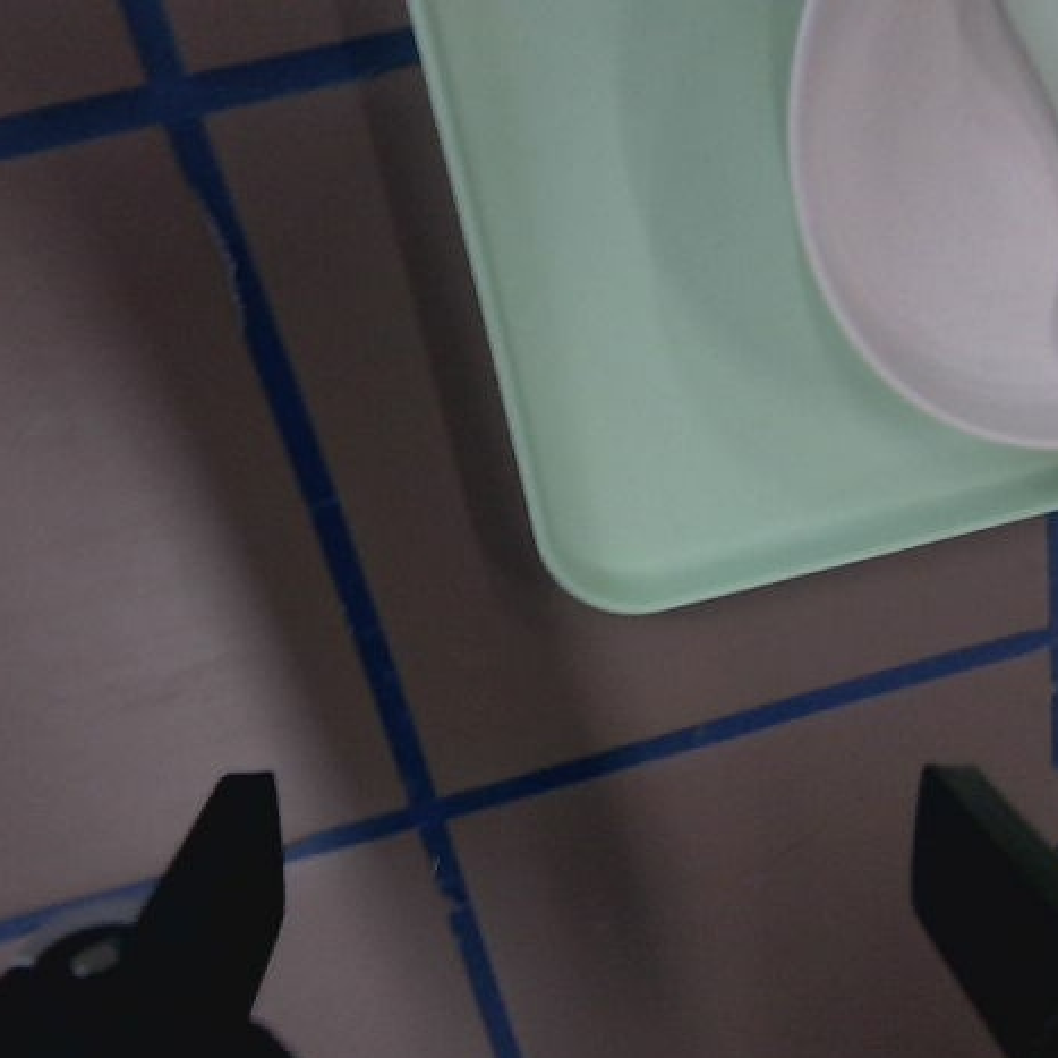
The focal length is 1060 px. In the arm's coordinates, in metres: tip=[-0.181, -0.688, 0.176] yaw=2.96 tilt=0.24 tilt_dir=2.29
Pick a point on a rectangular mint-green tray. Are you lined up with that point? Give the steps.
Rectangular mint-green tray: pixel (710, 442)
Going straight down, the gripper lands at: (458, 469)
Offset right in the picture ≈ 0.080 m
Offset up in the picture ≈ 0.002 m
Picture right, in the arm's axes = (cos(yaw), sin(yaw)) = (cos(2.96), sin(2.96)) = (-0.984, 0.181)
Picture up, in the arm's axes = (-sin(yaw), cos(yaw)) = (-0.181, -0.984)
Move = offset right × picture right + offset up × picture up = 0.080 × (-0.984, 0.181) + 0.002 × (-0.181, -0.984) = (-0.079, 0.013) m
Goal = tip + move = (-0.181, -0.688) + (-0.079, 0.013) = (-0.260, -0.675) m
Length of the move = √((-0.079)² + 0.013²) = 0.080 m
Lined up (within 0.02 m)? 0.080 ≥ 0.02, so no
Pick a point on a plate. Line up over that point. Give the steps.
Plate: pixel (932, 180)
Going straight down, the gripper lands at: (458, 469)
Offset right in the picture ≈ 0.144 m
Offset up in the picture ≈ 0.079 m
Picture right, in the arm's axes = (cos(yaw), sin(yaw)) = (cos(2.96), sin(2.96)) = (-0.984, 0.181)
Picture up, in the arm's axes = (-sin(yaw), cos(yaw)) = (-0.181, -0.984)
Move = offset right × picture right + offset up × picture up = 0.144 × (-0.984, 0.181) + 0.079 × (-0.181, -0.984) = (-0.156, -0.052) m
Goal = tip + move = (-0.181, -0.688) + (-0.156, -0.052) = (-0.337, -0.740) m
Length of the move = √((-0.156)² + (-0.052)²) = 0.164 m
Lined up already (within 0.02 m)? 0.164 ≥ 0.02, so no
